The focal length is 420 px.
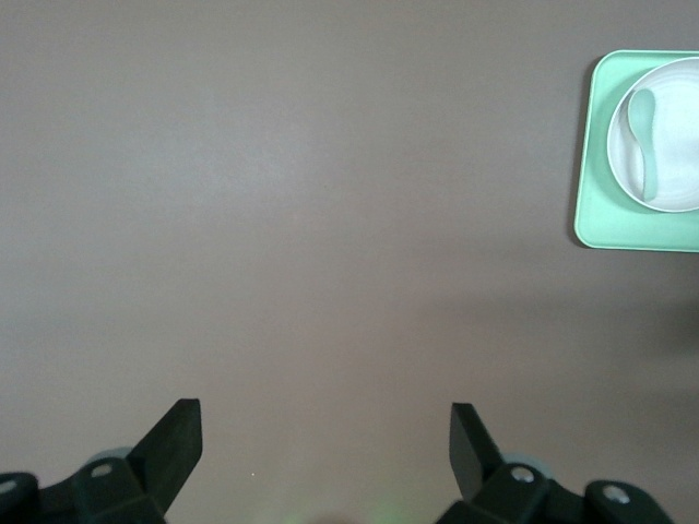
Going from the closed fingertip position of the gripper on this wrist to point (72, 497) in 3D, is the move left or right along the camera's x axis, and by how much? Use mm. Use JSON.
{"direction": "left", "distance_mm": 55}

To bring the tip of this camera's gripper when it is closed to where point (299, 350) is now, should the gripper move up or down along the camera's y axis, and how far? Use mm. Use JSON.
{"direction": "down", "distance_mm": 69}

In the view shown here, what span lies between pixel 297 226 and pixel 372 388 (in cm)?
27.6

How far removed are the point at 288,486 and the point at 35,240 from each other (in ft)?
1.84

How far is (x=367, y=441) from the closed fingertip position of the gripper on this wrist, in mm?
557

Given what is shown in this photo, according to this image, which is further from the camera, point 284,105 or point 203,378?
point 203,378

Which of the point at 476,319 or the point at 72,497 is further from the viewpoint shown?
the point at 476,319

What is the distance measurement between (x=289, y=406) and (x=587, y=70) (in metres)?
0.66

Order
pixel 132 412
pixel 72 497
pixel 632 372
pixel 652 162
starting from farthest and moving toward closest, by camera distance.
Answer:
1. pixel 132 412
2. pixel 632 372
3. pixel 652 162
4. pixel 72 497

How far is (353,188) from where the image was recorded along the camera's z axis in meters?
0.62

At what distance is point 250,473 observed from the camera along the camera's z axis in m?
0.69

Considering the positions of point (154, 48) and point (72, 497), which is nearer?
point (72, 497)

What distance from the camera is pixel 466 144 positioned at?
60.0cm

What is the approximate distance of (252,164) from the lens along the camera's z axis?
618 millimetres

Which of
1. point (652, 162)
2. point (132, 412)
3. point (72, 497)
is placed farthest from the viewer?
point (132, 412)

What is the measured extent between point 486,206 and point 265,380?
428 millimetres

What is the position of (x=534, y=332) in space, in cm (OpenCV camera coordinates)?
(27.4, 9.9, 63.6)

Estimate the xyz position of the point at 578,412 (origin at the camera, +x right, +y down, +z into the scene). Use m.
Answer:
(0.349, 0.226, 0.651)

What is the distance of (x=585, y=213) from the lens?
1.983 ft

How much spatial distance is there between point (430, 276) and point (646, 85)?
1.283 feet

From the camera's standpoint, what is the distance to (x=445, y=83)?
589 mm

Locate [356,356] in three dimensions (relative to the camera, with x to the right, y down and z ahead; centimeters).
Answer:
(0.6, 13.9, 65.5)

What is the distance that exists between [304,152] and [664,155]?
0.50 m

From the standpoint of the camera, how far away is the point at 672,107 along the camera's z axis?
573 millimetres

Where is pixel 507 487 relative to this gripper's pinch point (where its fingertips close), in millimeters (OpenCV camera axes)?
(47, -10, -65)

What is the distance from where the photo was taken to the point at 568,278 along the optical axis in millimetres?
621

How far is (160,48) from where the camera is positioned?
1.967ft
